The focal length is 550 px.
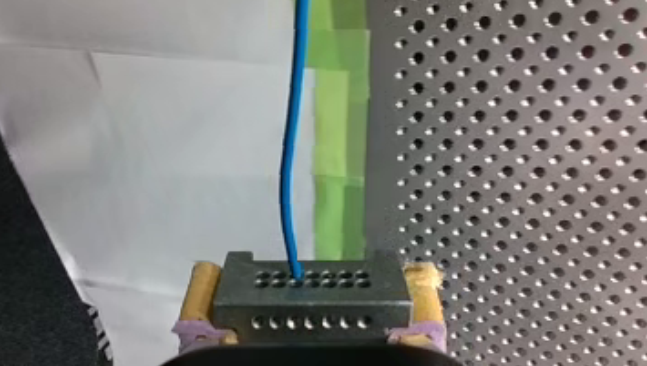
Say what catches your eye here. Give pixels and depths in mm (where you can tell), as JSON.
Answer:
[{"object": "grey connector", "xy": [310, 294], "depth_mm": 115}, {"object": "blue cable", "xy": [290, 135]}]

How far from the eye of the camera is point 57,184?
20.73 inches

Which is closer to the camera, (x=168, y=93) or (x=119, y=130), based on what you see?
(x=168, y=93)

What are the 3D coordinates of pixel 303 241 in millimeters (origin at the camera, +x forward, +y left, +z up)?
(455, 17, -49)

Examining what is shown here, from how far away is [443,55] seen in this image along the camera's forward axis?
36.1 cm

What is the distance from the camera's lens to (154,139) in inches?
18.19

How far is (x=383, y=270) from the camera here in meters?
0.123

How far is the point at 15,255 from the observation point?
543 mm

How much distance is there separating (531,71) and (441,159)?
8.0cm

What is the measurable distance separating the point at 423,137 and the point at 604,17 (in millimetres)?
127

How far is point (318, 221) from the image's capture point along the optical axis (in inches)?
17.39

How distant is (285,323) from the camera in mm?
114

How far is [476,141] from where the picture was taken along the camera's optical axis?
384 mm

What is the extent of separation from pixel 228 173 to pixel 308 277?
0.340 m

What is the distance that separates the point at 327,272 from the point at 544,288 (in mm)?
338

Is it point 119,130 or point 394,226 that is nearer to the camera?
point 394,226

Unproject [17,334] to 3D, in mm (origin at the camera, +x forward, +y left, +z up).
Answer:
(537, 306, -151)

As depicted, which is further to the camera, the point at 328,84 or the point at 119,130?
the point at 119,130
